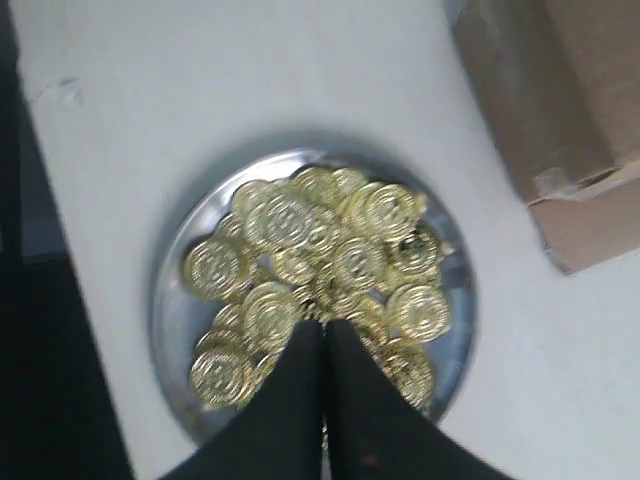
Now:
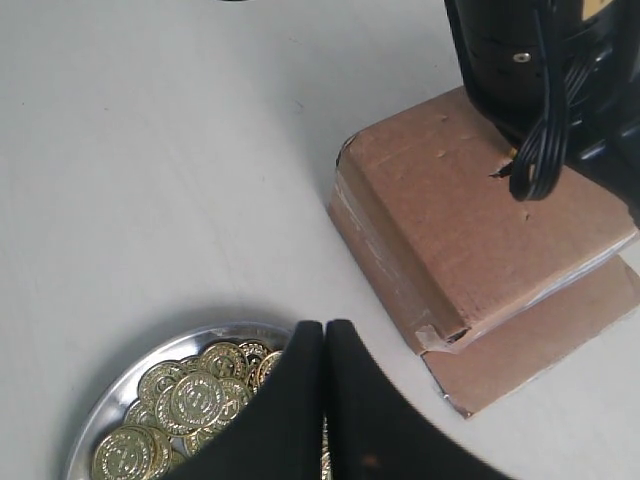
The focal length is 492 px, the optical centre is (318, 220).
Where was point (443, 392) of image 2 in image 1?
[546, 246]
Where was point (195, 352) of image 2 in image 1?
[288, 174]
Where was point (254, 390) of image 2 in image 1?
[343, 222]
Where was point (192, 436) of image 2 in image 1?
[279, 256]
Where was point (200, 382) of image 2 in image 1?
[290, 205]
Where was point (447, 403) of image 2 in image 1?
[547, 259]
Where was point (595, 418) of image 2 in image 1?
out of view
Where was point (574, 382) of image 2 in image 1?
out of view
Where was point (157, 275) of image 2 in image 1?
[248, 89]
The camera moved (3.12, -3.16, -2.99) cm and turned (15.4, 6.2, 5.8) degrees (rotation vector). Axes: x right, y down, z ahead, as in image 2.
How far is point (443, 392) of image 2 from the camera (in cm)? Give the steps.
Same point in image 1: (546, 246)
Lens distortion: small
With the camera's turn undone = (546, 246) rotated by (-15.4, -6.2, -5.8) degrees = (501, 358)
Disparity in x = 501 − 443 = 58 px
Pixels from centre = 501 − 318 = 183 px
Depth = (focal length × move right − pixels from centre × move ahead) ÷ disparity = (492 × 3.12 − 183 × (-2.99)) ÷ 58 = (1535.04 − (-547.17)) ÷ 58 = 2082.21 ÷ 58 = 35.9 cm
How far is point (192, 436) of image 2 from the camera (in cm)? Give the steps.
Same point in image 1: (279, 256)
Lens distortion: small
With the camera's turn undone = (279, 256) rotated by (-15.4, -6.2, -5.8) degrees = (232, 404)
Disparity in x = 232 − 192 = 40 px
Pixels from centre = 232 − 318 = -86 px
Depth = (focal length × move right − pixels from centre × move ahead) ÷ disparity = (492 × 3.12 − (-86) × (-2.99)) ÷ 40 = (1535.04 − 257.14) ÷ 40 = 1277.9 ÷ 40 = 31.9 cm
